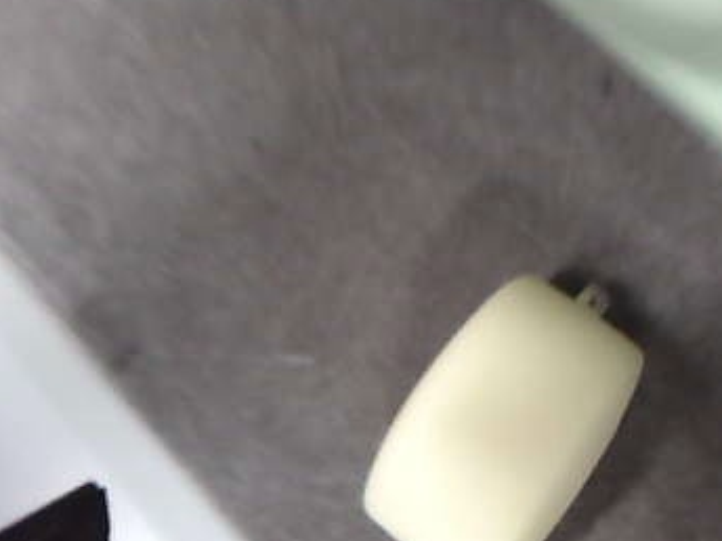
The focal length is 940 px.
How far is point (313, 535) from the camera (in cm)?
22.8
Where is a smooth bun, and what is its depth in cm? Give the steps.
Pixel: (506, 437)
Endpoints: (428, 366), (587, 479)
Size in the image = √((587 − 428)² + (479 − 366)²) = 195 px
Real size ≈ 3.7 cm
Distance = focal length × real size ÷ size in the image = 940 × 3.7 ÷ 195 = 17.8 cm
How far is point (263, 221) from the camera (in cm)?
23.5
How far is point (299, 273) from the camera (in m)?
0.232
